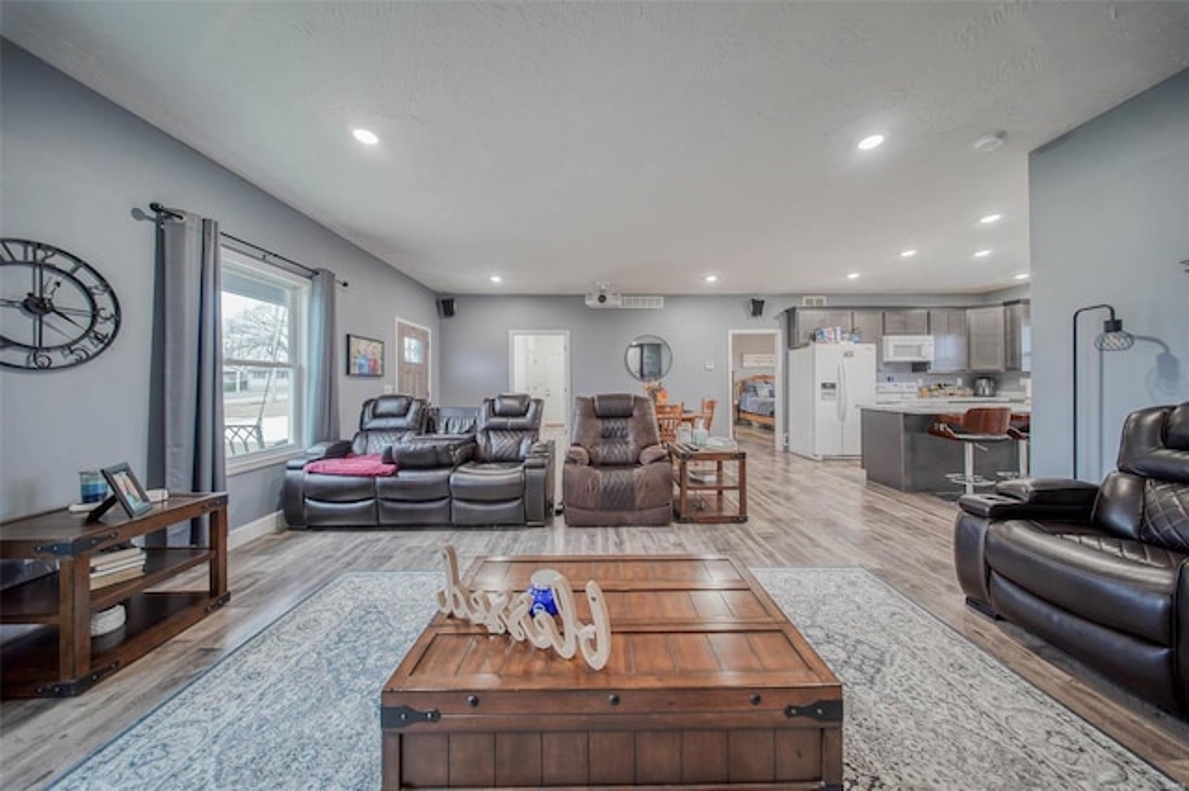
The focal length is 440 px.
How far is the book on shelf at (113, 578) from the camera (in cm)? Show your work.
Opposite edges: (89, 582), (143, 571)
Physical size ≈ 23.7 cm
Size in the image = √((143 − 89)² + (582 − 571)²) = 55 px
Depth = focal length × physical size / size in the image = 440 × 23.7 / 55 = 189.6 cm
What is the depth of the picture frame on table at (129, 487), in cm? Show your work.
Opposite edges: (112, 465), (142, 514)
Physical size ≈ 25.5 cm
Size in the image = √((142 − 112)² + (514 − 465)²) = 57 px
Depth = focal length × physical size / size in the image = 440 × 25.5 / 57 = 196.8 cm
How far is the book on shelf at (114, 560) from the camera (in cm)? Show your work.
Opposite edges: (90, 562), (145, 554)
Physical size ≈ 24.4 cm
Size in the image = √((145 − 90)² + (562 − 554)²) = 56 px
Depth = focal length × physical size / size in the image = 440 × 24.4 / 56 = 191.7 cm
